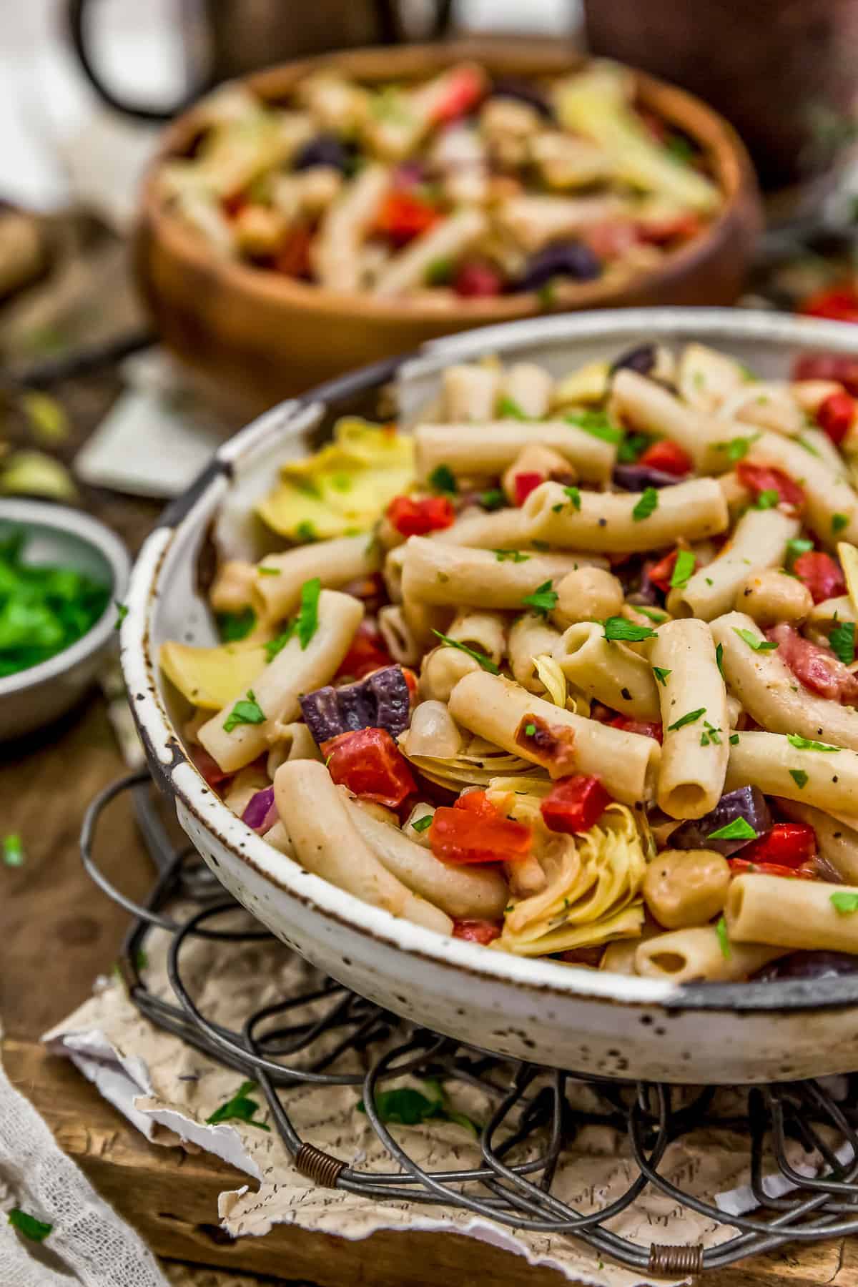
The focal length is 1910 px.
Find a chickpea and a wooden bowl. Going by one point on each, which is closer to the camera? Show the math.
Chickpea: pixel (686, 887), depth ≈ 33.6 cm
Wooden bowl: pixel (360, 328), depth ≈ 48.4 cm
Depths: 33.6 < 48.4
Closer: chickpea
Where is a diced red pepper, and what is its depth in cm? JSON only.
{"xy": [477, 836], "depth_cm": 34.7}
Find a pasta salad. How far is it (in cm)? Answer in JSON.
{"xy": [444, 181], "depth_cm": 55.1}
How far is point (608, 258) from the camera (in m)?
0.515
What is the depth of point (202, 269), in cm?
50.3
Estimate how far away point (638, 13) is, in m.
0.609
